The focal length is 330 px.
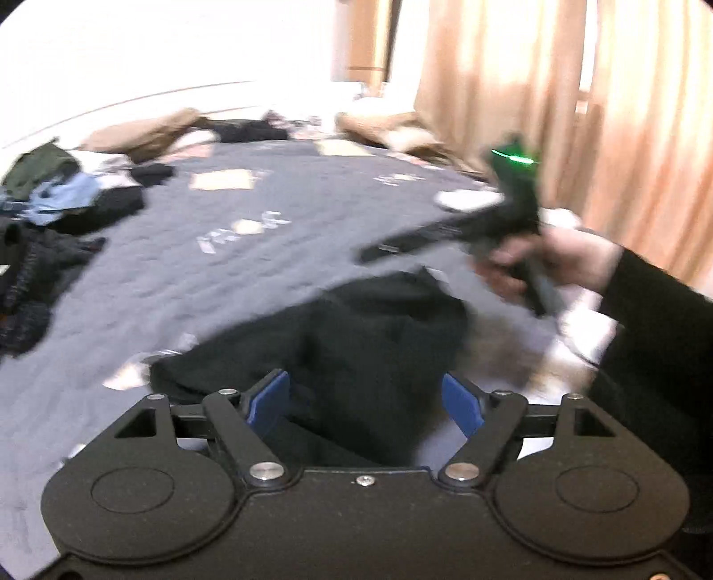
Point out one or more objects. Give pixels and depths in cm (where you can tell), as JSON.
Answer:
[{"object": "crumpled black garment", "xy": [357, 339]}, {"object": "black sleeve", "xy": [660, 312]}, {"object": "grey quilted bedspread", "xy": [178, 277], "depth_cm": 50.1}]

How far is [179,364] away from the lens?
328mm

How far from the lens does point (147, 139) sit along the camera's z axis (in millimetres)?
1116

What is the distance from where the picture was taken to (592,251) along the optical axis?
0.953 ft

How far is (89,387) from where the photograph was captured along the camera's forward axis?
30.1cm

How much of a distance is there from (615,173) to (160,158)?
2.060 m

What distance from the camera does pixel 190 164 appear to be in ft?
3.558

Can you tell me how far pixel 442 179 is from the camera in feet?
3.412

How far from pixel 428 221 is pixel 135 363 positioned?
64.0cm

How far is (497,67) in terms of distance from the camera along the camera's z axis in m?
1.338

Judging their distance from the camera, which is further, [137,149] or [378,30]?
[378,30]

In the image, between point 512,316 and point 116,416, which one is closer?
point 116,416

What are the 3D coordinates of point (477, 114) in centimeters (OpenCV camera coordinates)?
(60.4, -99.4, 156.7)

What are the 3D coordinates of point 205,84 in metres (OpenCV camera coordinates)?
(-0.907, -1.190, 1.437)

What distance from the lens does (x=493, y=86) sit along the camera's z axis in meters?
1.413

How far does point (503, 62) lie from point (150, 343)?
185.4 cm

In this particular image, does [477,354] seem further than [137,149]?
No

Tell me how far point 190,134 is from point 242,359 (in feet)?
4.811
